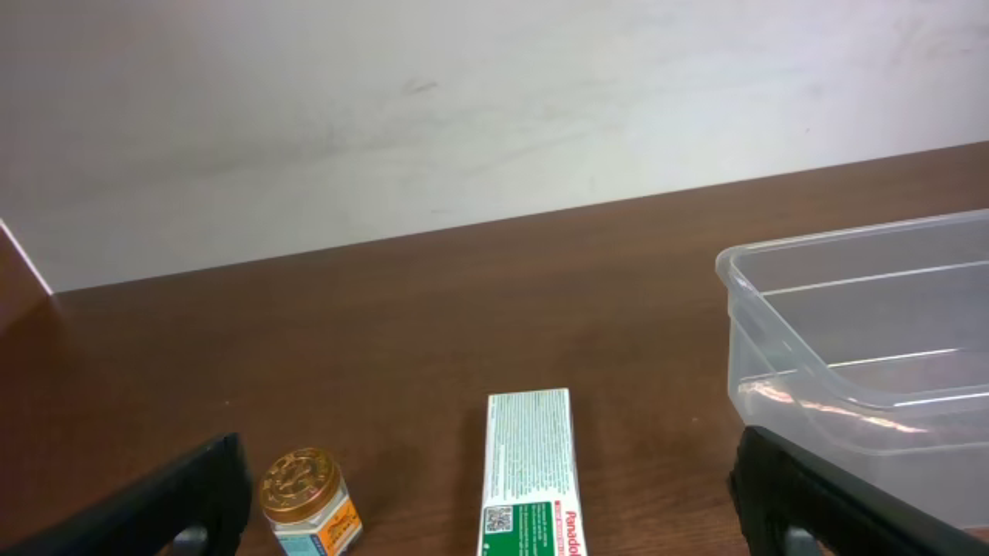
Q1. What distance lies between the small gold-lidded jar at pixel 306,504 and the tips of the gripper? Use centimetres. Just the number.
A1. 18.3

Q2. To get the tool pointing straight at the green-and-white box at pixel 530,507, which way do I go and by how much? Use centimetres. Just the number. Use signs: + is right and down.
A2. (1.8, 13.5)

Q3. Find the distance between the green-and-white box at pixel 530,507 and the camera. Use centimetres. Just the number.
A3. 24.4

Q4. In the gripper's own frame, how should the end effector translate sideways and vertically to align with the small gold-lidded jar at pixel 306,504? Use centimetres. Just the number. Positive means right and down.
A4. (-9.0, 12.9)

